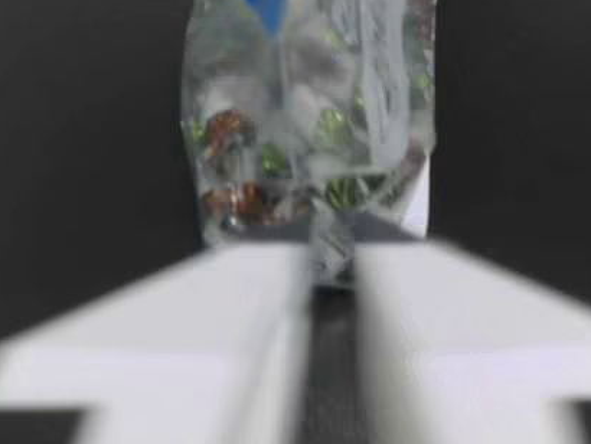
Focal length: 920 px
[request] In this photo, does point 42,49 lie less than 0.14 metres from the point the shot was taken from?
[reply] no
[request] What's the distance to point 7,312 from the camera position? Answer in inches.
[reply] ~10.8 inches
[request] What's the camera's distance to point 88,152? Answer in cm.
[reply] ~30.5 centimetres
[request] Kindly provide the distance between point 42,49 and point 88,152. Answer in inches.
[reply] ~2.0 inches
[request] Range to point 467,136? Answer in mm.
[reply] ~305 millimetres
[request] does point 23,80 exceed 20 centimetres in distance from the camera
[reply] yes
